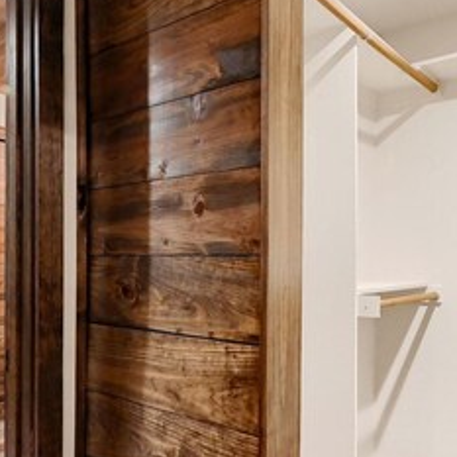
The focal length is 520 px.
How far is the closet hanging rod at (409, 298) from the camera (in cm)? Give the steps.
Opposite edges: (380, 301), (439, 297)
True size ≈ 30.1 cm
Size in pixels = √((439 − 380)² + (301 − 297)²) = 59 px
Depth = focal length × true size / size in pixels = 520 × 30.1 / 59 = 265.3 cm
